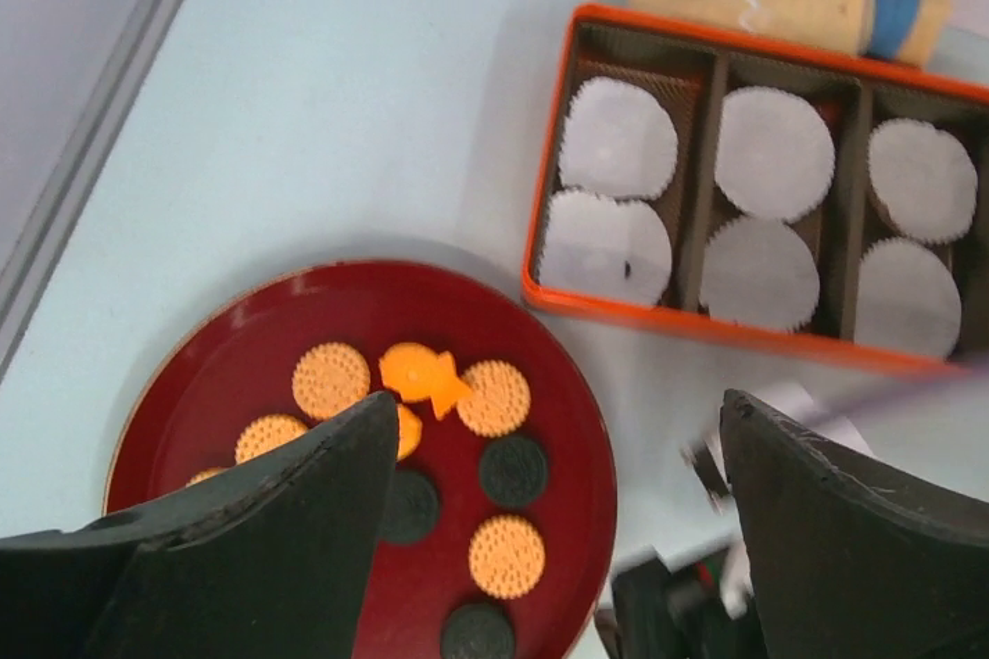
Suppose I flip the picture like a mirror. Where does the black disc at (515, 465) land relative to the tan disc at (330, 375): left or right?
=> Left
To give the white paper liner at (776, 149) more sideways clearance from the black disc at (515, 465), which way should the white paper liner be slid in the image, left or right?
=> Right
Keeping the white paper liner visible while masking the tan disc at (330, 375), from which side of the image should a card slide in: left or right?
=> Left
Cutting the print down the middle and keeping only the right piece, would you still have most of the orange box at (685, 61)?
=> Yes
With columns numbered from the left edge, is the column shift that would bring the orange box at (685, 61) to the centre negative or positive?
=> Negative
